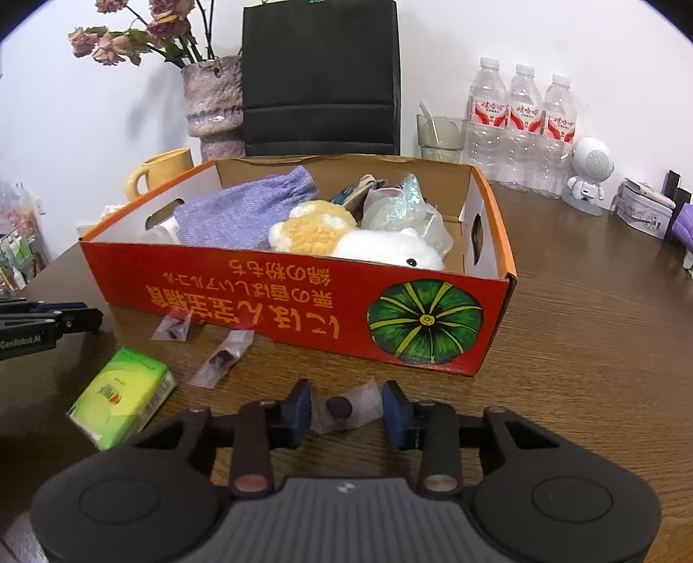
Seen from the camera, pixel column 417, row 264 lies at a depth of 19.8 cm.
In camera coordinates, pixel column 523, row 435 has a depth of 7.4 cm.
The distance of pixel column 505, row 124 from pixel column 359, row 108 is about 23.7 cm.
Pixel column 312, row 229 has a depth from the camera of 20.8 cm.
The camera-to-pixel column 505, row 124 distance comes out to 41.0 cm.
